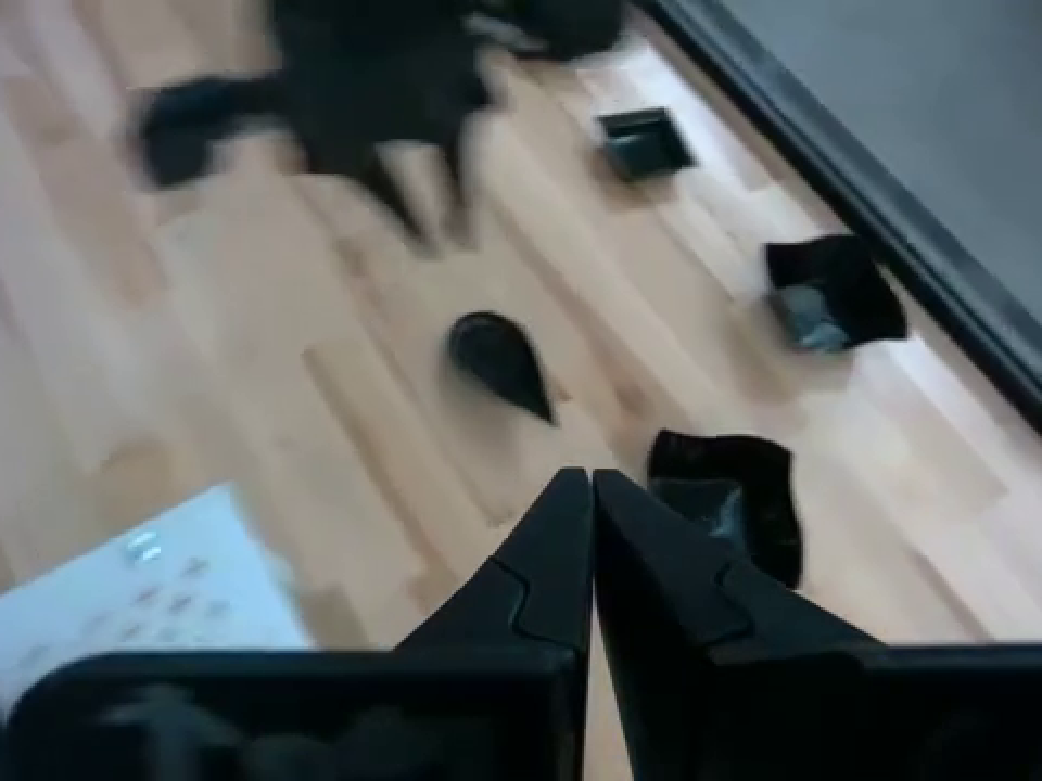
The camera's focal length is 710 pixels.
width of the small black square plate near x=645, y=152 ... 6.2 cm
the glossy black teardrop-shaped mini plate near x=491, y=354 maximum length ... 7.1 cm
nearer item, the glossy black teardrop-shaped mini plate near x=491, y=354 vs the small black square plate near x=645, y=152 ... the glossy black teardrop-shaped mini plate
